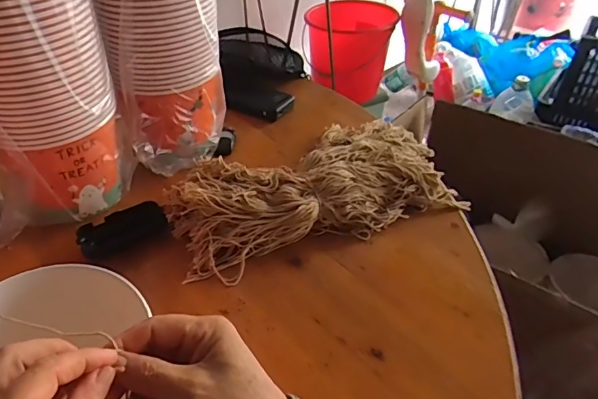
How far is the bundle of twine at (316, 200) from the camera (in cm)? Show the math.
Opposite edges: (173, 235), (433, 152)
True size ≈ 37.6 cm
Apparent size = √((433 - 173)² + (235 - 152)²) = 273 px
Focal length ≈ 460 px
Distance from the camera = focal length · true size / apparent size = 460 · 37.6 / 273 = 63.4 cm
